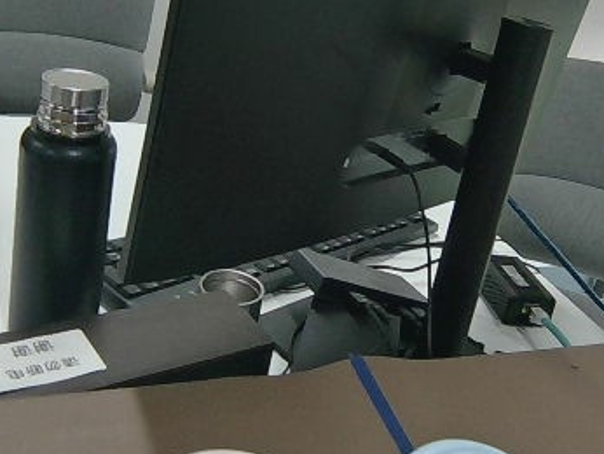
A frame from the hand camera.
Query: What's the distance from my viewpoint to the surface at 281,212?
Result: The camera is 23.5 in from the surface at 281,212.
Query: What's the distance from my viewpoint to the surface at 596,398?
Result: The camera is 22.7 in from the surface at 596,398.
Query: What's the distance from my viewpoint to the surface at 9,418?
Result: The camera is 18.0 in from the surface at 9,418.
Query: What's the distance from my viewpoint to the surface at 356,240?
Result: The camera is 35.7 in from the surface at 356,240.
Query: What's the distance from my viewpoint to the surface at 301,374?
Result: The camera is 21.1 in from the surface at 301,374.
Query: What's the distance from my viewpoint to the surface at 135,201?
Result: The camera is 20.1 in from the surface at 135,201.
